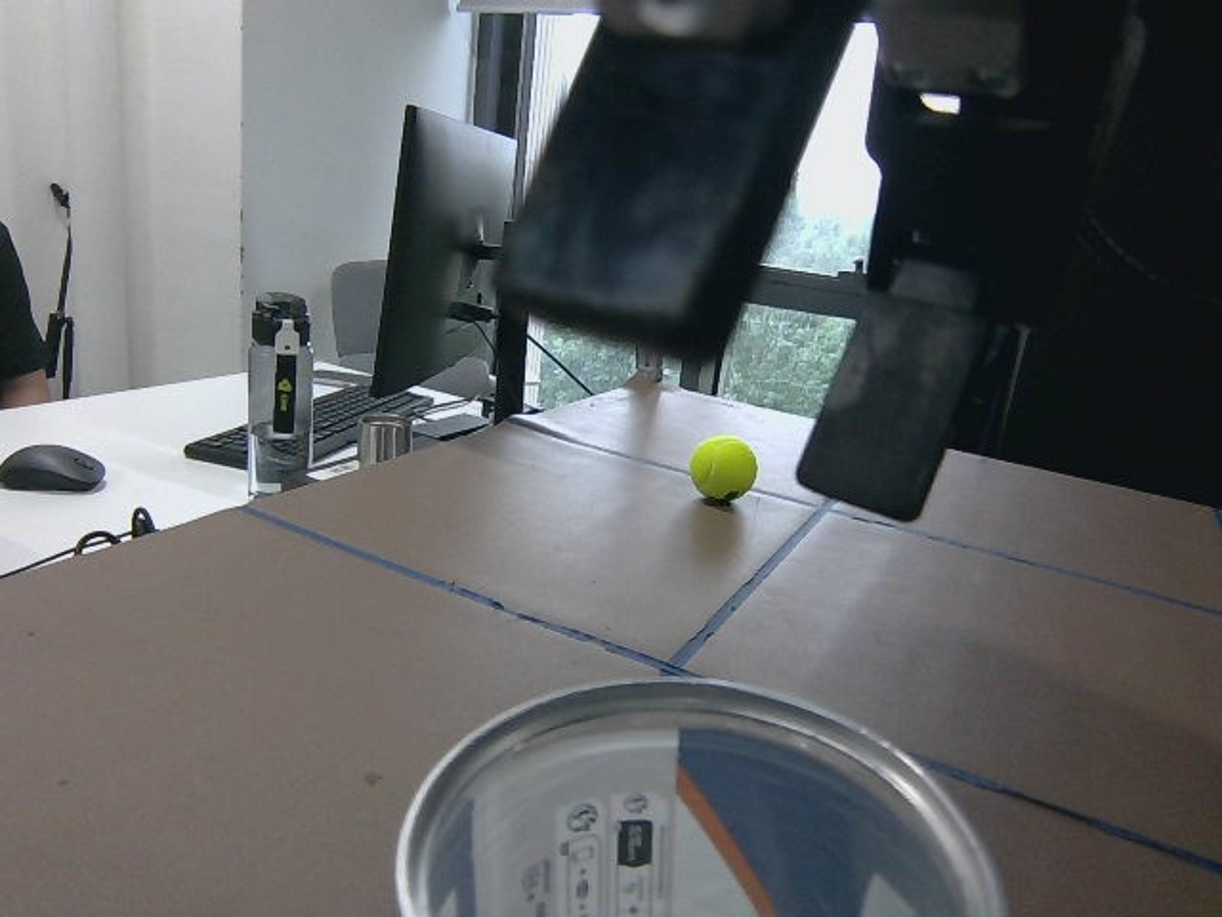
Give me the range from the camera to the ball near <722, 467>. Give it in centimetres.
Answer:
roughly 87.8 cm
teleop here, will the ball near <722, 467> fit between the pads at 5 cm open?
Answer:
nope
